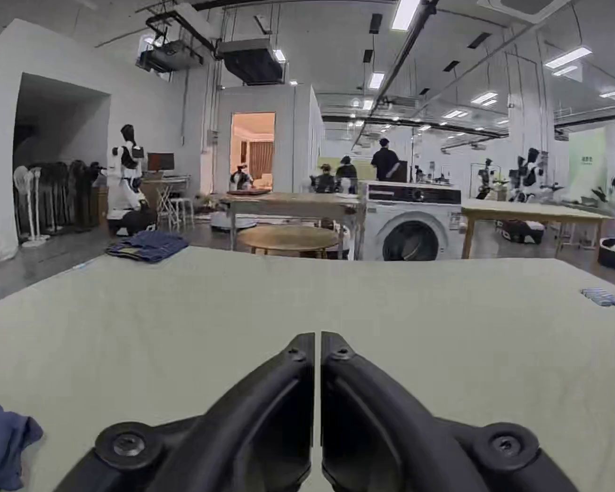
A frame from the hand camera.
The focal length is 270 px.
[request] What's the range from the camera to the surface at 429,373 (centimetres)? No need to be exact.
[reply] It's 39 centimetres away.
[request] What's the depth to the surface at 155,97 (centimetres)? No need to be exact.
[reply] Maybe 455 centimetres.
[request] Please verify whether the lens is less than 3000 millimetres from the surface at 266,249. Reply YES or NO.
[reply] YES
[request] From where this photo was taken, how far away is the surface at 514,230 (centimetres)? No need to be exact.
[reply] That's 336 centimetres.
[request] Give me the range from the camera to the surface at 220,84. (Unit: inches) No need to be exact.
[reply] About 222 inches from the camera.
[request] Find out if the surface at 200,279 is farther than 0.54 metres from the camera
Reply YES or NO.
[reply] YES
